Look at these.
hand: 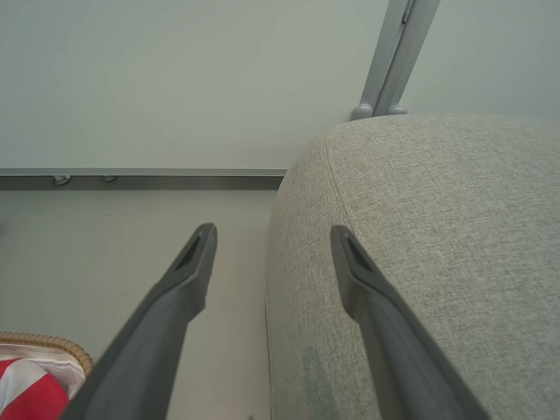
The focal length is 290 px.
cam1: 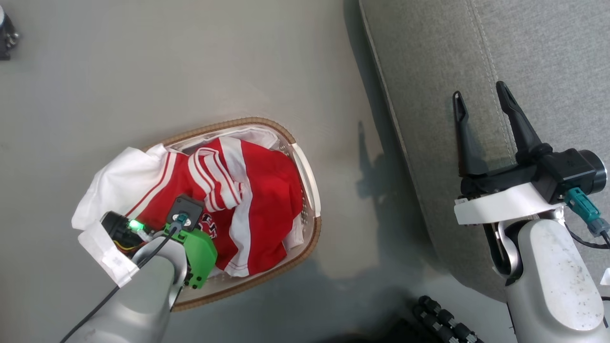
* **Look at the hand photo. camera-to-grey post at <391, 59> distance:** 518 millimeters.
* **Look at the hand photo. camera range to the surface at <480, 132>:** 261 millimeters.
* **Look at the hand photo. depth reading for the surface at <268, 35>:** 462 millimeters.
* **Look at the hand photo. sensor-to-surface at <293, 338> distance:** 211 millimeters.
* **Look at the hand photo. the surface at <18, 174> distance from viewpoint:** 579 millimeters.
